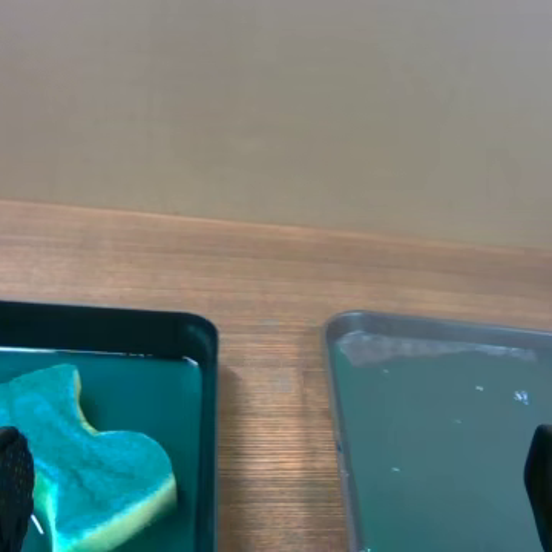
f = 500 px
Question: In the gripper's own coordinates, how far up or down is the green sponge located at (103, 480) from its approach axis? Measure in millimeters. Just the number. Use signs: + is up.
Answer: -123

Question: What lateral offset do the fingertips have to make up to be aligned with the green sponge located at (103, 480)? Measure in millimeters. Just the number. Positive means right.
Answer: -85

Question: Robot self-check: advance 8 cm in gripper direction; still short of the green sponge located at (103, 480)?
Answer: Yes

